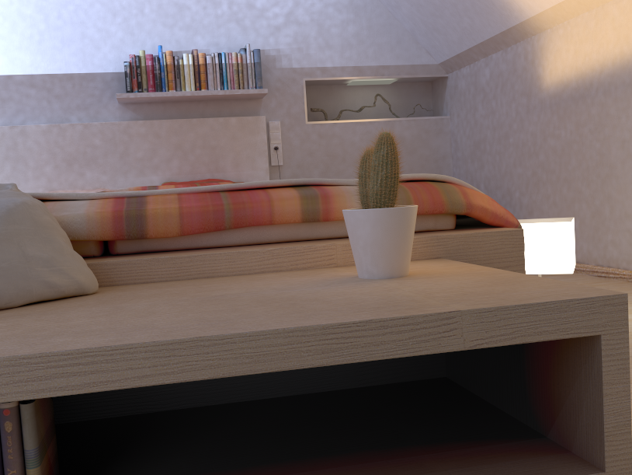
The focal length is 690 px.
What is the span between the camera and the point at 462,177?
4.68 m

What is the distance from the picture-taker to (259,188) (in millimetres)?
1753

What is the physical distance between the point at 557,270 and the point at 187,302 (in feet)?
4.90

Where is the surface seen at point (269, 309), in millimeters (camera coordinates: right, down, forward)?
(-68, 106, 1005)

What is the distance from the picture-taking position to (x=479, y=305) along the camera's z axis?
37.0 inches

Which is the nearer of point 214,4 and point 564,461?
point 564,461

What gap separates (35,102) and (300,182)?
3.06 m

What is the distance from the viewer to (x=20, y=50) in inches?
164

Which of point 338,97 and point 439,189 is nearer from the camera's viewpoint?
point 439,189

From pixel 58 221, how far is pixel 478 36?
325 centimetres

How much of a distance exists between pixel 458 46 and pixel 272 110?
1.25 metres

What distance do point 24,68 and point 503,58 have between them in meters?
2.87

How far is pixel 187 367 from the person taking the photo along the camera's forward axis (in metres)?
0.83

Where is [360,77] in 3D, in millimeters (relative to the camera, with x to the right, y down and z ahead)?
(299, -1074, 4649)

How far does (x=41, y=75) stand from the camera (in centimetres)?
420

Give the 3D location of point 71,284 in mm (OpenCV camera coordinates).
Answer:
(-453, 86, 1266)

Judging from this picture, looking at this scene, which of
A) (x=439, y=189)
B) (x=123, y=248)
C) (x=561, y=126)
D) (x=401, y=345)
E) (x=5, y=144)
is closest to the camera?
(x=401, y=345)

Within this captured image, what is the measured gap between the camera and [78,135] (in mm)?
4165

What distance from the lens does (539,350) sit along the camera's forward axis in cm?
112

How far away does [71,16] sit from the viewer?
422cm

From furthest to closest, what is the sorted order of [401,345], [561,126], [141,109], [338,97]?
[338,97] → [141,109] → [561,126] → [401,345]

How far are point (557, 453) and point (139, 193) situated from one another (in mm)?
1077

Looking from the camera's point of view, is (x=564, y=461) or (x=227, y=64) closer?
(x=564, y=461)
